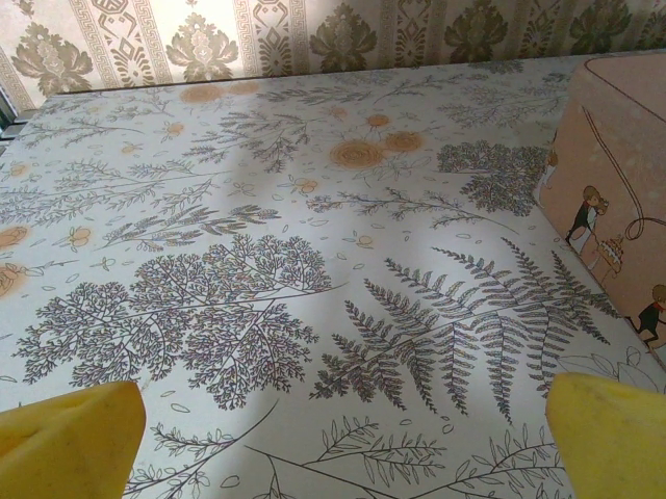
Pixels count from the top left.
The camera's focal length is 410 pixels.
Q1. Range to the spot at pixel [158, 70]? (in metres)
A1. Approximately 0.399 metres.

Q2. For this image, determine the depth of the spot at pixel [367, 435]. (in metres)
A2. Close to 0.163 metres.

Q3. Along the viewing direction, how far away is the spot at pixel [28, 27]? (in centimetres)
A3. Maybe 35.8 centimetres.

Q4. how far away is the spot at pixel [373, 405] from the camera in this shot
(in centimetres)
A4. Roughly 17.1 centimetres.

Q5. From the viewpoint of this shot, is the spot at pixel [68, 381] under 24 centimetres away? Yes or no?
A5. Yes.

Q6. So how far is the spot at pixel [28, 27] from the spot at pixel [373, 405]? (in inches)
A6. Best guess: 17.0 inches.

